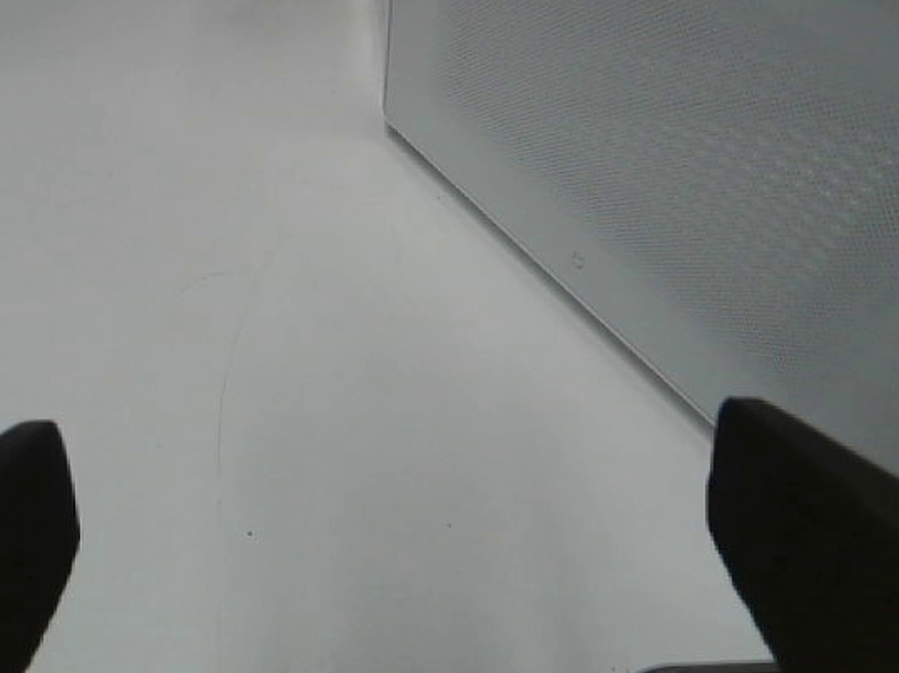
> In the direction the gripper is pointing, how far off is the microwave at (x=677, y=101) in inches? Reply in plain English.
Roughly 9.2 inches ahead of the tips.
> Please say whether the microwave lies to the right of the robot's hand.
yes
